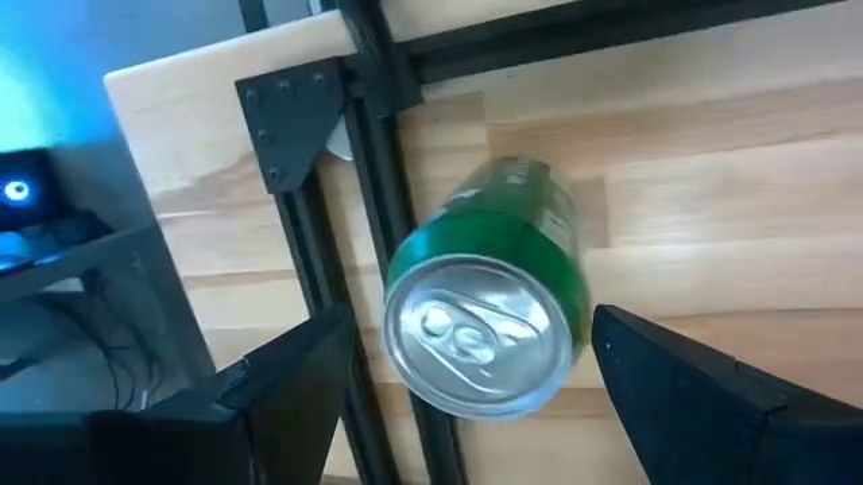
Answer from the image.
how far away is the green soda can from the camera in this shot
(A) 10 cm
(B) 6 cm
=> A
